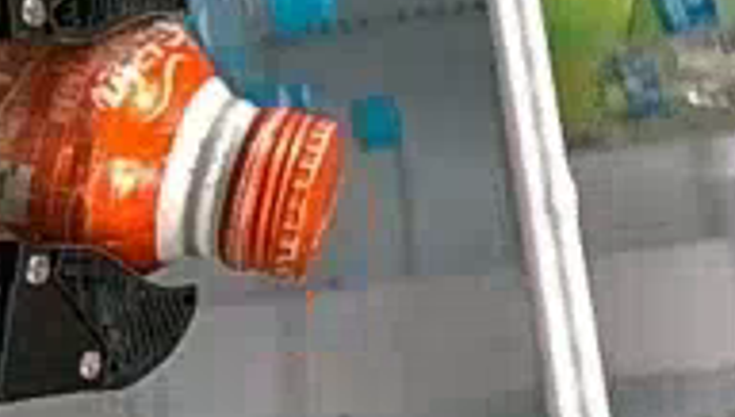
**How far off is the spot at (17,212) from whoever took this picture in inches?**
6.1 inches, roughly.

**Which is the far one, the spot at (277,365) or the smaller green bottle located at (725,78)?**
The more distant is the spot at (277,365).

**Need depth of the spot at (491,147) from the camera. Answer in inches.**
23.7 inches, roughly.

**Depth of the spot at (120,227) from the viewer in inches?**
The camera is 6.0 inches from the spot at (120,227).

